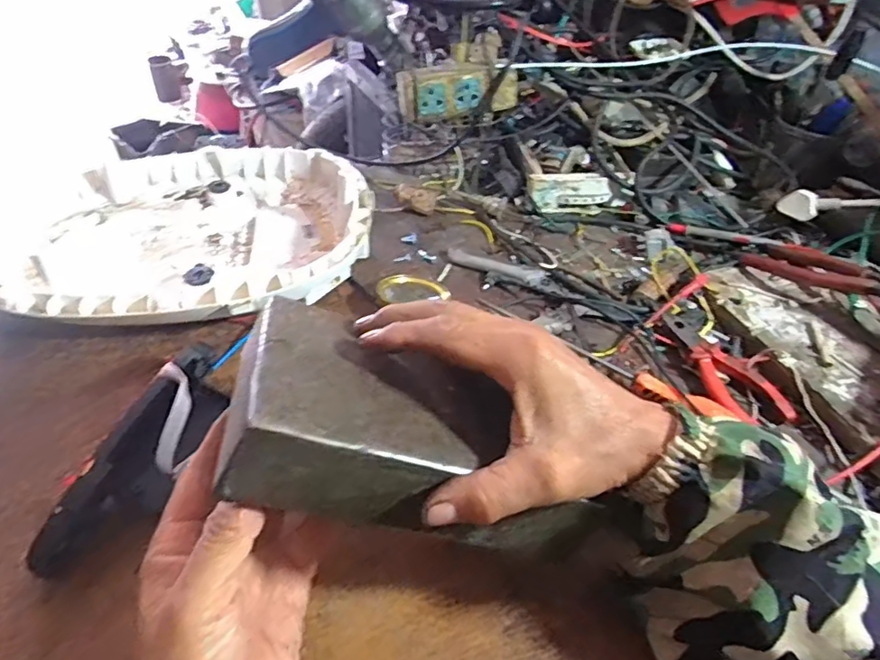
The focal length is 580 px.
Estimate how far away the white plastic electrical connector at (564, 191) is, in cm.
69.2
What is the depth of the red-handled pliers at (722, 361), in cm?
51.1
